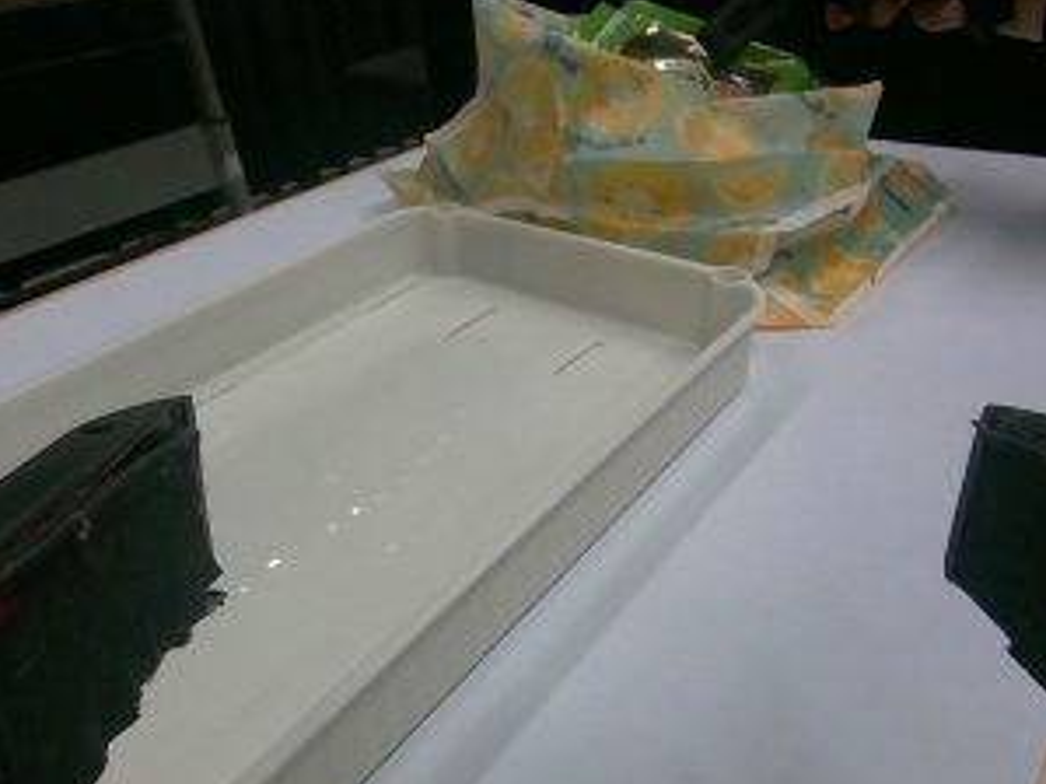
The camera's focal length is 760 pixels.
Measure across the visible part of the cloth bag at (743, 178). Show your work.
Actual span ≈ 24.6 cm
Edge pixels: (477, 86), (916, 239)
Span in pixels = √((916 - 477)² + (239 - 86)²) = 465 px
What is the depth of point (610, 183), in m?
0.356
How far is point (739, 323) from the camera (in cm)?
28.0
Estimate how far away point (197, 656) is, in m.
0.224
